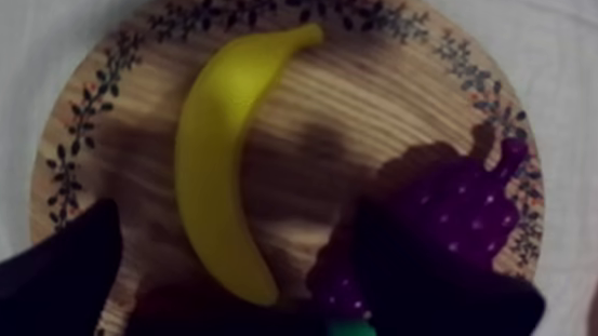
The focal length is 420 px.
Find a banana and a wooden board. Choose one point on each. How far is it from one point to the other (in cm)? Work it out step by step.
Banana: pixel (218, 178), depth: about 19.5 cm
Wooden board: pixel (386, 70), depth: about 21.1 cm
Gap across the image: about 10.1 cm
Depth gap = 21.1 - 19.5 = 1.6 cm
Straight-line distance = sqrt(gap across the image^2 + depth gap^2) = sqrt(10.1^2 + 1.6^2) = 10.2 cm
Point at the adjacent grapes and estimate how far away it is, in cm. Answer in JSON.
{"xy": [451, 217], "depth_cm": 17.1}
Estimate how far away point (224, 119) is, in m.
0.193
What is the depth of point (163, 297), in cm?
22.7
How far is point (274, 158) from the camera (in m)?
0.224
